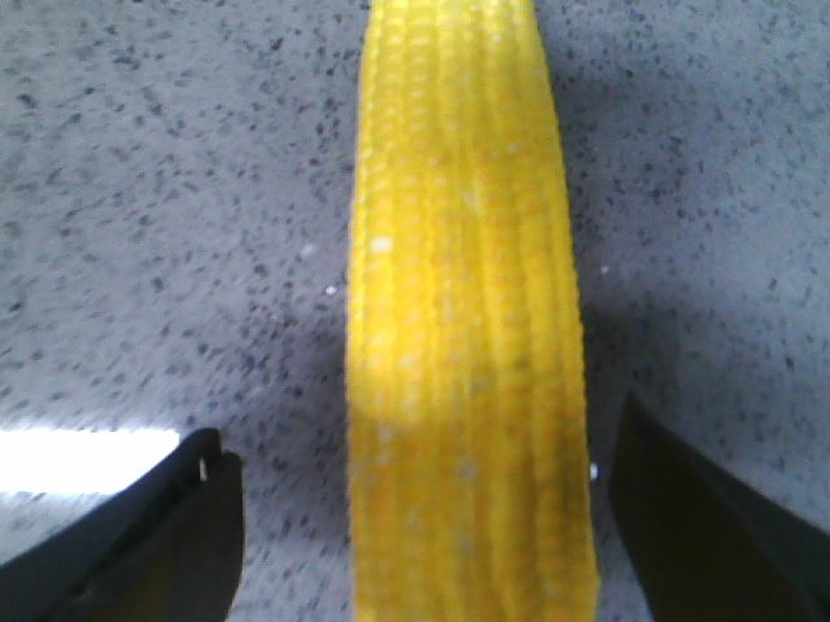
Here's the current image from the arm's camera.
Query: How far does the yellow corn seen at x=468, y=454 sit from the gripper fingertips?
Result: 0.8 centimeters
